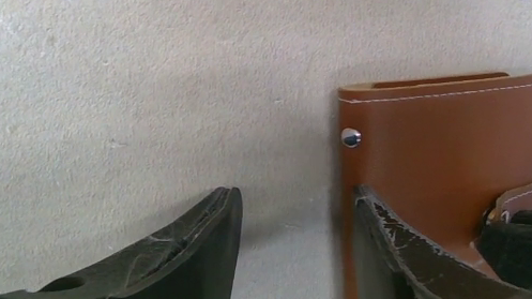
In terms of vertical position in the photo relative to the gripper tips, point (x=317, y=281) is further down.
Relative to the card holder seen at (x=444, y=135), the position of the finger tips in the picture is lower.
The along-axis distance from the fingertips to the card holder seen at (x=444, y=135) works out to 2.0cm.
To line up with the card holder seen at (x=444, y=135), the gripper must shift right.
